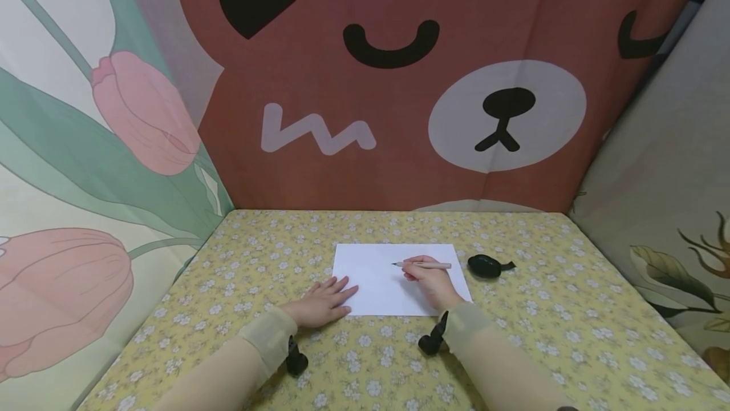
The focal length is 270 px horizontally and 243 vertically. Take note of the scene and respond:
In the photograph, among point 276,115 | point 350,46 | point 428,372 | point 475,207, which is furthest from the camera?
point 475,207

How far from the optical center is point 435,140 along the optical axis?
66.2 cm

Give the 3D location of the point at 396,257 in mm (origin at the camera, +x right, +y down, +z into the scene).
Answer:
(84, 140, 661)

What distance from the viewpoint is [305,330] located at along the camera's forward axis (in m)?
0.508

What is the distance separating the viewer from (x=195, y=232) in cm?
70.0

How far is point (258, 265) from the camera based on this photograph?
655mm

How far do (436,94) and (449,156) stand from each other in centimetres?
17.2

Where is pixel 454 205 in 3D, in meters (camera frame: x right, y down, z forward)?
(0.270, 0.000, 0.788)

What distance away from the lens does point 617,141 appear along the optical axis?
0.625 meters

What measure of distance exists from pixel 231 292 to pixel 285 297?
0.408 ft

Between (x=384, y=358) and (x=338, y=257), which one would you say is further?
(x=338, y=257)

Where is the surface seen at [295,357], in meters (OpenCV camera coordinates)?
(-0.109, 0.275, 0.441)

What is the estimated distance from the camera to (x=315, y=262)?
655mm

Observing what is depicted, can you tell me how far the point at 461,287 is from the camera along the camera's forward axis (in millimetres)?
584

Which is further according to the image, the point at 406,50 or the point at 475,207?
the point at 475,207

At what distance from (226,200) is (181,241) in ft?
0.696

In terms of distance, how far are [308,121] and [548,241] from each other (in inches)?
27.30

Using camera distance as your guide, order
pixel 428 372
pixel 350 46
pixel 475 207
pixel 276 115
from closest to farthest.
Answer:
pixel 428 372
pixel 350 46
pixel 276 115
pixel 475 207

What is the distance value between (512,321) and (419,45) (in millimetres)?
621

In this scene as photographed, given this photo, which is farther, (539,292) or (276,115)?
(276,115)

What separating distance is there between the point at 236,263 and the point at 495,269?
2.012ft

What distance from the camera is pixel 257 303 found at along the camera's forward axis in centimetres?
56.7

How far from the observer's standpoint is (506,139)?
64.3 cm
